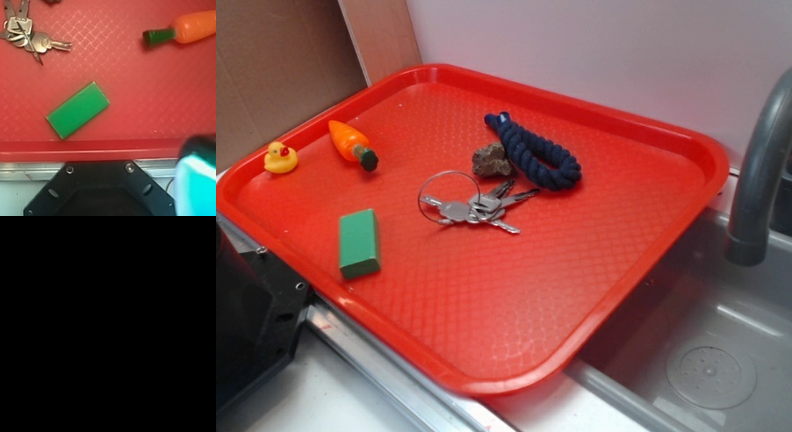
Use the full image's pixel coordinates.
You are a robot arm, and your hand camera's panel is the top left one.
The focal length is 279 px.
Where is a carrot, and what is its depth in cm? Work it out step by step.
Position in the image: (198, 26)
Opposite edges: (194, 13), (200, 40)
Apparent span = sqrt((200 - 194)^2 + (40 - 13)^2) = 28 px
Physical span ≈ 2.9 cm
Distance = focal length * physical span / apparent span = 279 * 2.9 / 28 = 28.9 cm
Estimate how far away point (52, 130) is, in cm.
28.7
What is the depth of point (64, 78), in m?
0.29
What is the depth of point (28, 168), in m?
0.29
